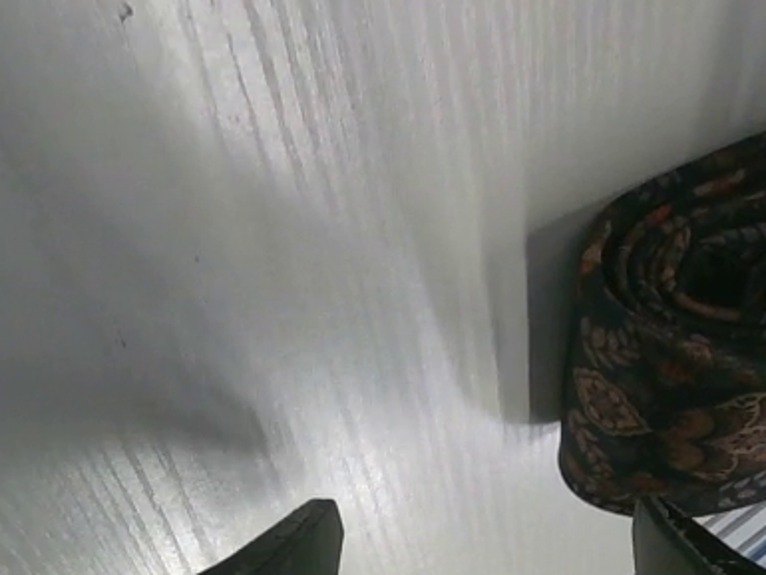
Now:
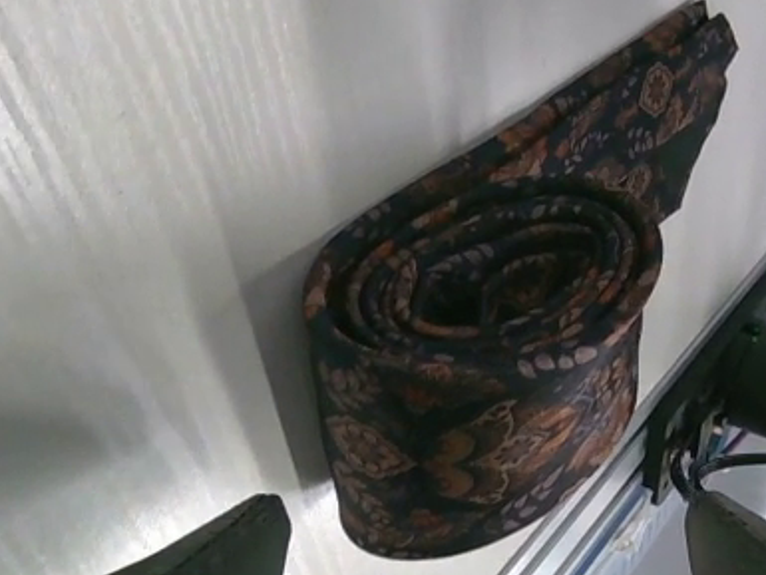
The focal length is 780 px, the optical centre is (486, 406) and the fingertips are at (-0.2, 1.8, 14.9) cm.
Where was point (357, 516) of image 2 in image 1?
[579, 464]
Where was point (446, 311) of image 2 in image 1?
[709, 284]
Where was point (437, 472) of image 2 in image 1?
[670, 443]
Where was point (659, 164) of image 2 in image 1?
out of view
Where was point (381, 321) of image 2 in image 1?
[645, 288]
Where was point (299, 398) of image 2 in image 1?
[551, 344]
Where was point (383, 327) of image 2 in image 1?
[646, 294]
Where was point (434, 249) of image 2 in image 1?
[712, 220]
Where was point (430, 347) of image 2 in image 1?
[689, 324]
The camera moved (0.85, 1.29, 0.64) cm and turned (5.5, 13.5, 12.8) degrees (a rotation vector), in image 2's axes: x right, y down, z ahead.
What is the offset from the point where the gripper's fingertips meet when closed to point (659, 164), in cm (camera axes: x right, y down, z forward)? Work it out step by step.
Same point in image 1: out of view, so can't triangulate
Estimated depth ≈ 27.5 cm
Right of the camera = (x - centre x) * depth / focal length = (659 - 486) * 27.5 / 780 = 6.1 cm
Down from the camera = (y - centre y) * depth / focal length = (164 - 406) * 27.5 / 780 = -8.5 cm
Offset = (right, down, depth) - fingertips = (6.1, -8.5, 27.5) - (-0.2, 1.8, 14.9) = (6.3, -10.3, 12.6) cm
Between the fingers? no
